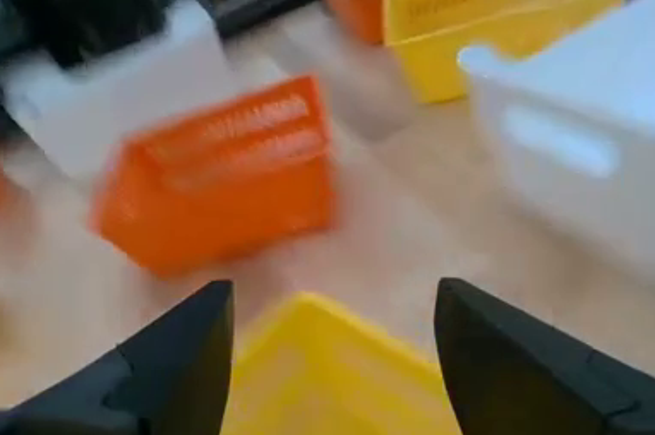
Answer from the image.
Q: What is the fingertip distance to the orange basket at pixel [218, 187]?
A: About 0.211 m straight-line.
